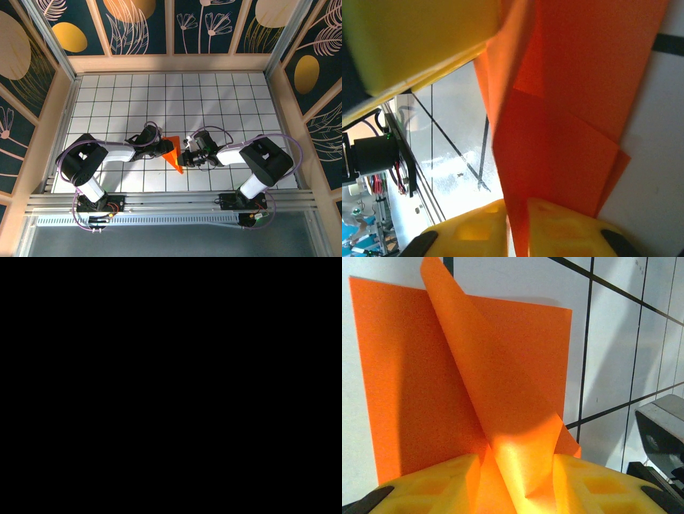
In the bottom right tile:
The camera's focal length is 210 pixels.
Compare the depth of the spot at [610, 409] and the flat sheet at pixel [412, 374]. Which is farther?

The spot at [610, 409].

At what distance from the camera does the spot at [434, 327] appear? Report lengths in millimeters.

75 mm.

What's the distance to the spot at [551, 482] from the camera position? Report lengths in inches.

3.5 in.

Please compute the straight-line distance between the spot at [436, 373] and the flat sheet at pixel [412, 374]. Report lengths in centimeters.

0.8 cm.

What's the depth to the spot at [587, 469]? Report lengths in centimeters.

7.5 cm.

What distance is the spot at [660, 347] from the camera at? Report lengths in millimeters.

269 mm.

